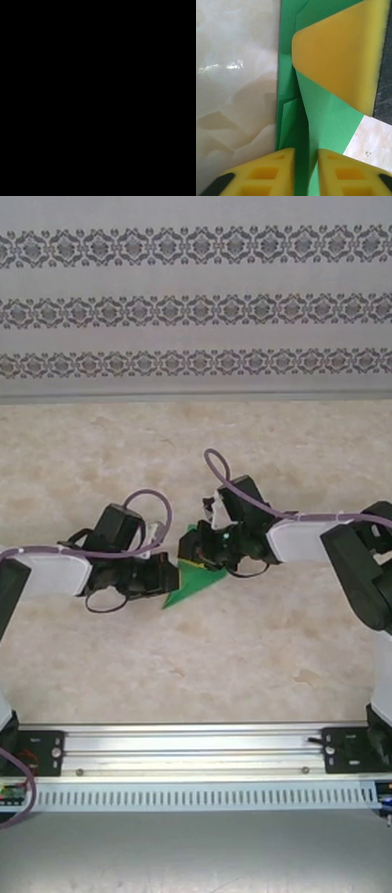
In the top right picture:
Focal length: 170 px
tool tip to the paper at pixel <329, 119>, distance please
I need it in m. No need to be exact. Tell me briefly.

Estimated at 0.03 metres.

